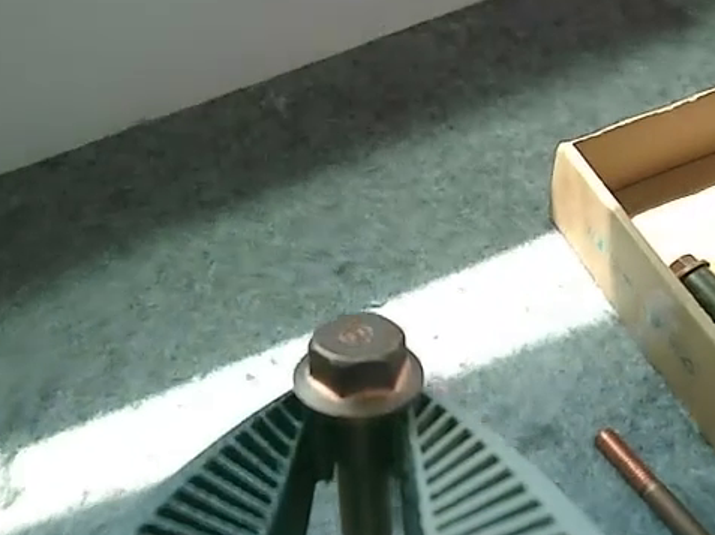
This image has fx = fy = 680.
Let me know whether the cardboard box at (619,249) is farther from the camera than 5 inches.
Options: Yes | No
Yes
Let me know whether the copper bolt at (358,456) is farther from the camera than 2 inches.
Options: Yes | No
Yes
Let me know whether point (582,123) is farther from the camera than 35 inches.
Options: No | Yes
No
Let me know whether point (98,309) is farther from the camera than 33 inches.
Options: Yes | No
No
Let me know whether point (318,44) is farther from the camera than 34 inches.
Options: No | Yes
No
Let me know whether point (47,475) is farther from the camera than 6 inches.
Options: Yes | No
Yes
